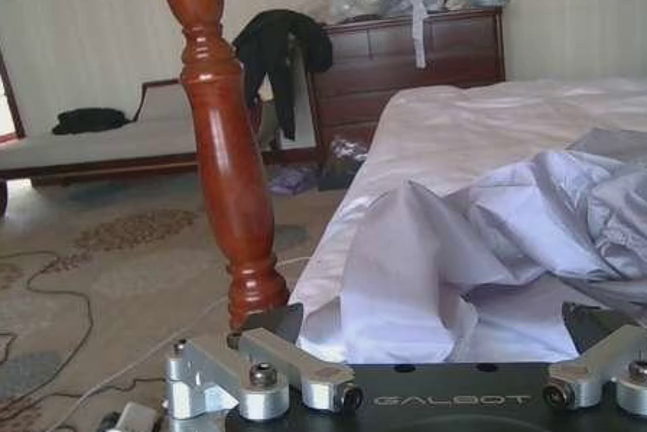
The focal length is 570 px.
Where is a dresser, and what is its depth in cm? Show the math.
Pixel: (374, 67)
Endpoints: (309, 92), (502, 68)
Size in the image = sqrt((502 - 309)**2 + (92 - 68)**2) = 194 px
True size ~ 114.8 cm
Depth = focal length * true size / size in the image = 570 * 114.8 / 194 = 337.3 cm
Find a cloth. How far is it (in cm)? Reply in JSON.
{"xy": [262, 45], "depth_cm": 298.5}
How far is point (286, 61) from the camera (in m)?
3.022
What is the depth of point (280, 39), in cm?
298.2
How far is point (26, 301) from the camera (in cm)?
214.6
